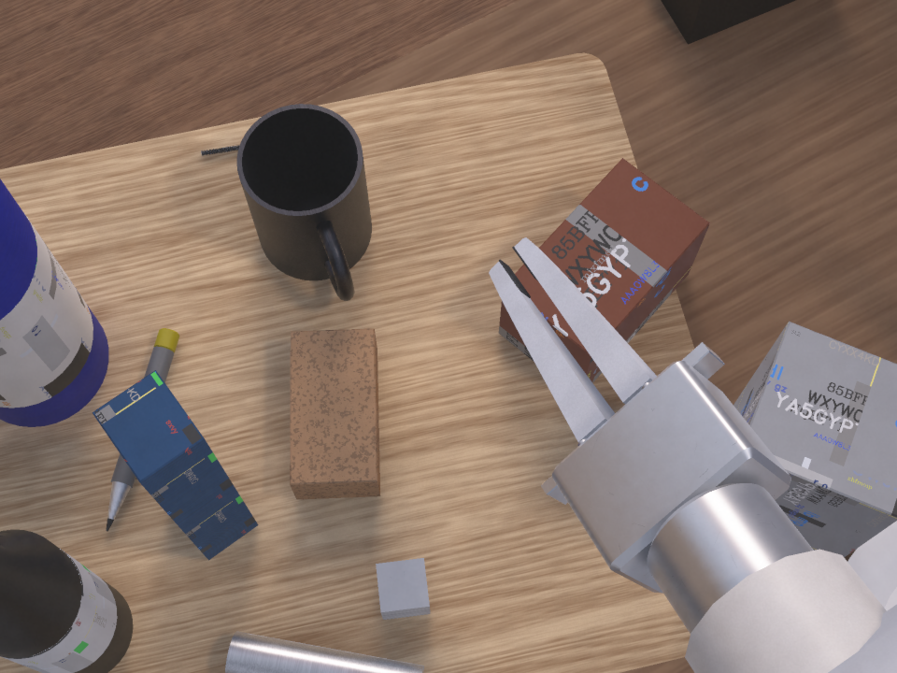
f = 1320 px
- the box at 334,414 z-depth: 78cm
- distance from camera to the block at 403,589: 75cm
- lens-to-mug at 303,178 distance: 87cm
